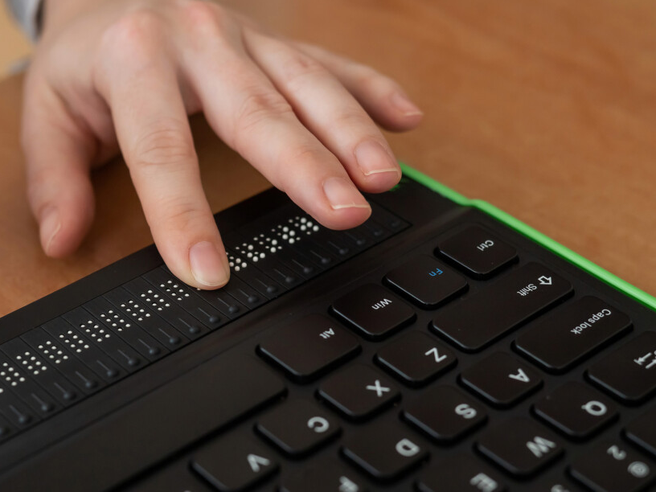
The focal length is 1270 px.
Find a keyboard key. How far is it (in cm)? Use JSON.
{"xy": [502, 306], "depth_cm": 33.9}
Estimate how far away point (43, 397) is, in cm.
32.3
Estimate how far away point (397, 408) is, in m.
0.316
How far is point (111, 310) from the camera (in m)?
0.347
